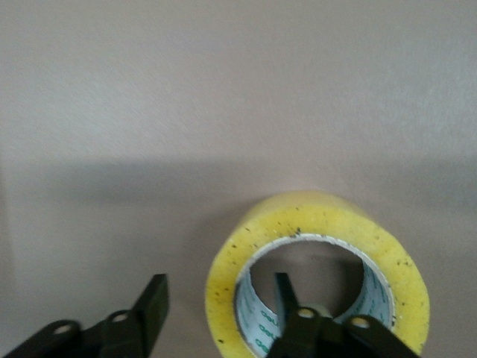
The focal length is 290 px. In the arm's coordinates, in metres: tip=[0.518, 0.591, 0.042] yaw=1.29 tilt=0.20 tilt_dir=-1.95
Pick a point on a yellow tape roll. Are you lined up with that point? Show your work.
Yellow tape roll: at (320, 224)
Going straight down, the gripper lands at: (221, 285)
Gap right in the picture ≈ 0.053 m
Gap up in the picture ≈ 0.040 m
Picture right, in the arm's axes = (cos(yaw), sin(yaw)) = (cos(1.29), sin(1.29)) = (0.277, 0.961)
Picture up, in the arm's axes = (-sin(yaw), cos(yaw)) = (-0.961, 0.277)
Move = gap right * picture right + gap up * picture up = 0.053 * (0.277, 0.961) + 0.040 * (-0.961, 0.277) = (-0.024, 0.062) m
Goal = tip + move = (0.518, 0.591) + (-0.024, 0.062) = (0.494, 0.653) m
Length of the move = sqrt((-0.024)^2 + 0.062^2) = 0.066 m
Lined up (within 0.02 m)? 0.066 >= 0.02, so no
